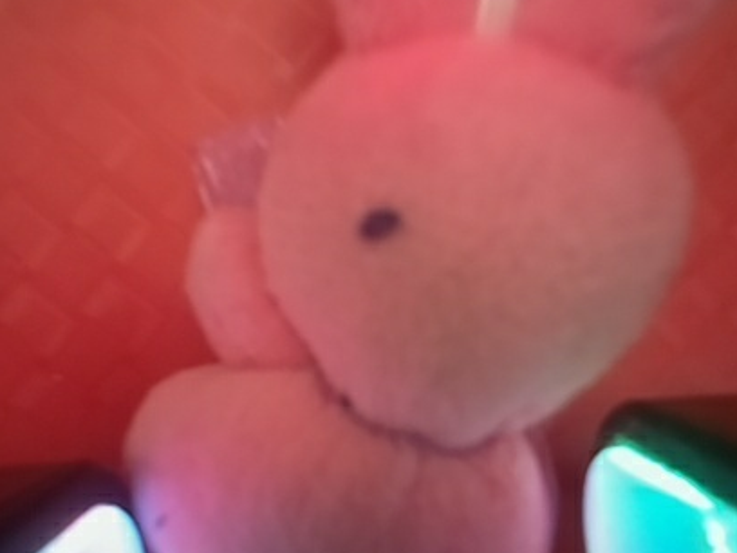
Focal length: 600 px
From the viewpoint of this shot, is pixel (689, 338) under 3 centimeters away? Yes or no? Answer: no
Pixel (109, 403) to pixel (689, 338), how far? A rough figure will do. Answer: about 8 centimeters
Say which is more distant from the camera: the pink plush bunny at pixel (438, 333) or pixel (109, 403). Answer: pixel (109, 403)
